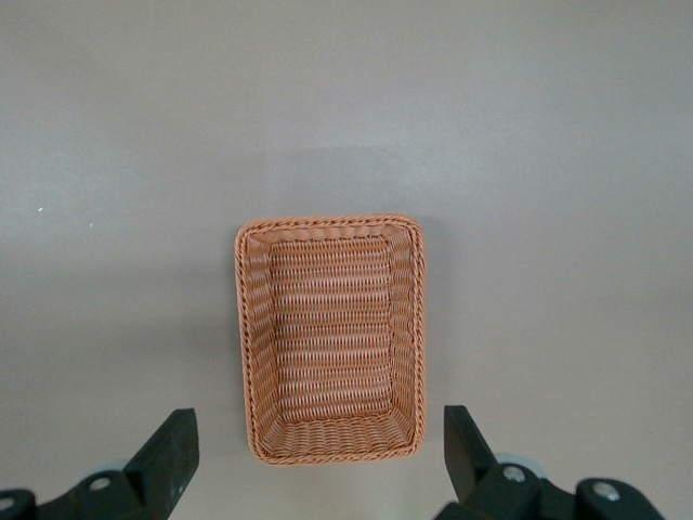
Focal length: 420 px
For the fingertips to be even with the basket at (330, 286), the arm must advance 439 millimetres.
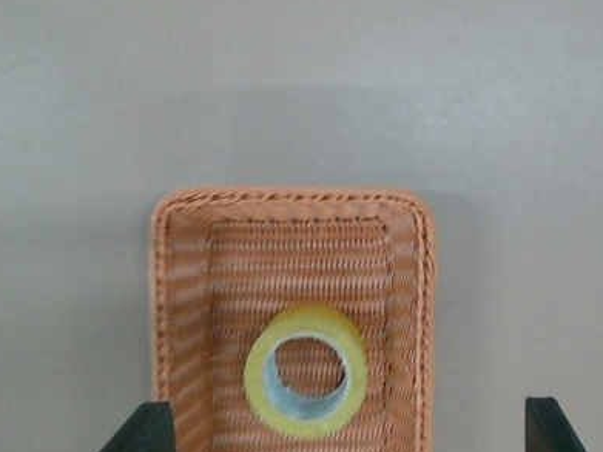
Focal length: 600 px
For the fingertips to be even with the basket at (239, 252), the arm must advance 404 millimetres.
